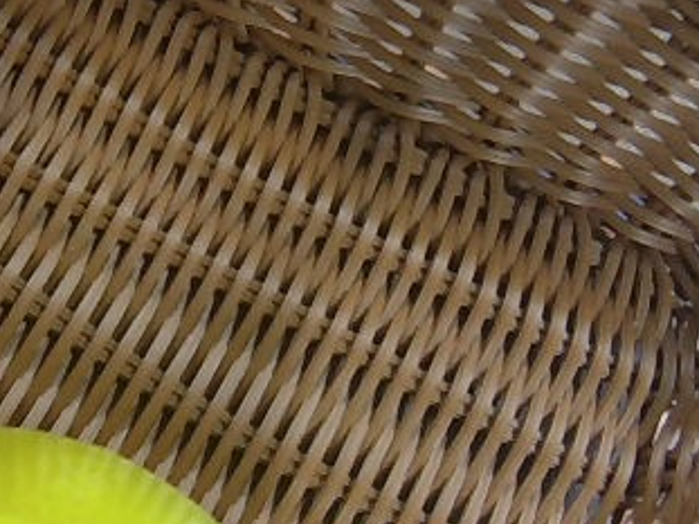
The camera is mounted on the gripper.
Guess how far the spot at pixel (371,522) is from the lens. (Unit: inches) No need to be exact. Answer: 8 inches
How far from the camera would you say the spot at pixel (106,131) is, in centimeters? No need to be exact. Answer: 21 centimeters
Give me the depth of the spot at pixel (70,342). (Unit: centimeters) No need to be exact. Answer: 20 centimeters
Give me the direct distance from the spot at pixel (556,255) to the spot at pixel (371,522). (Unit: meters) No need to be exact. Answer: 0.07 meters
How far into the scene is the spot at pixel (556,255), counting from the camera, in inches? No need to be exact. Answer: 9 inches
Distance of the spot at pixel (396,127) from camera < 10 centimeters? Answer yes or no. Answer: no
